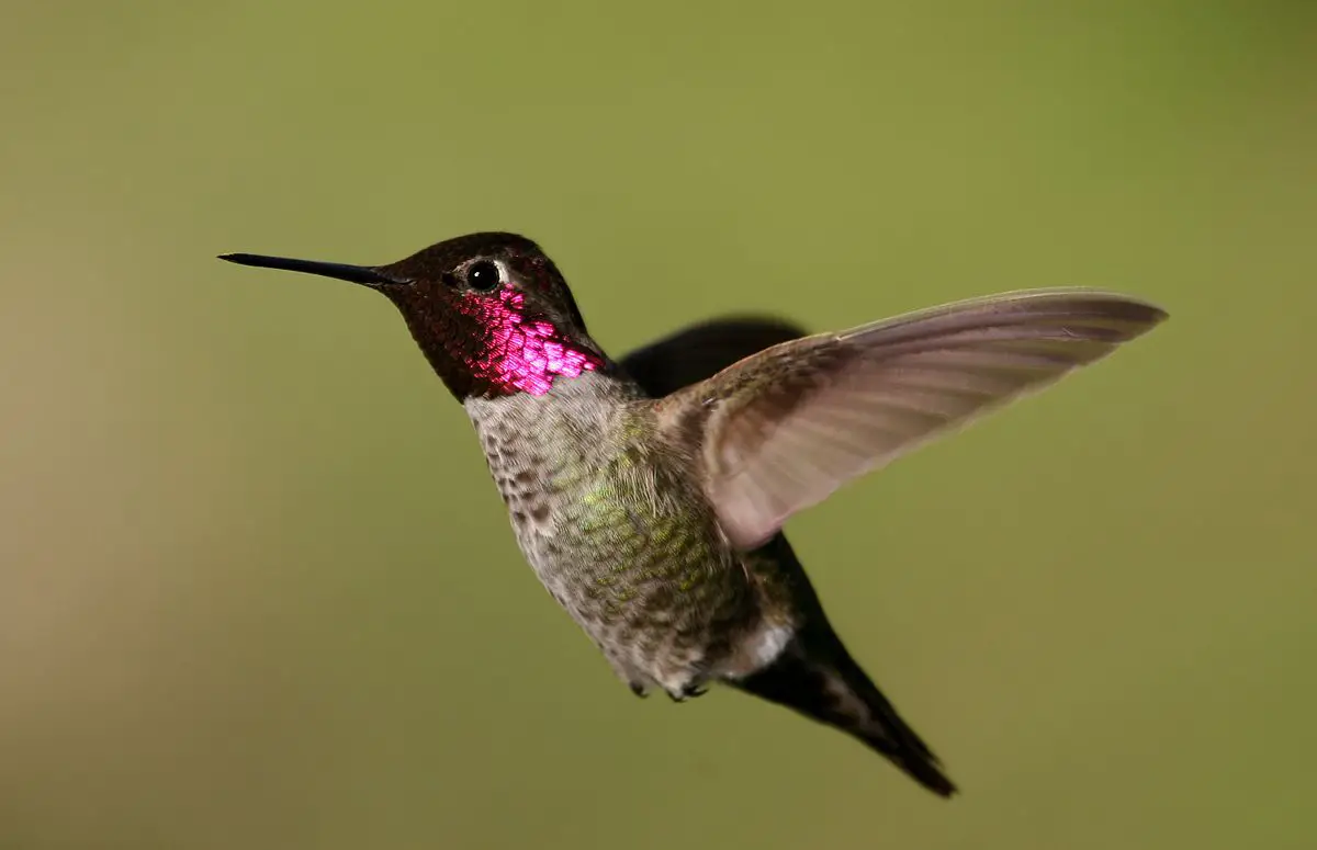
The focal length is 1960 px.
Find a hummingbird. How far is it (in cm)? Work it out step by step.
Pixel: (713, 456)
Edges: (226, 259), (1161, 318)
Apparent size = sqrt((1161 - 226)^2 + (318 - 259)^2) = 937 px
True size ≈ 9.8 cm
Depth = focal length * true size / apparent size = 1960 * 9.8 / 937 = 20.5 cm
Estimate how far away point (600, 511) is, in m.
0.207
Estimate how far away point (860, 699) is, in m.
0.243
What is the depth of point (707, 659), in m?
0.223
